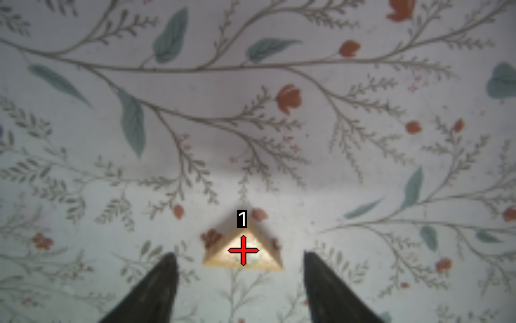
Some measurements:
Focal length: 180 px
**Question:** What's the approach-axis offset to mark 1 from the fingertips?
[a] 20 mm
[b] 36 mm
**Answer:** [a]

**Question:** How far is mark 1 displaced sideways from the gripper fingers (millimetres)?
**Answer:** Right 1 mm

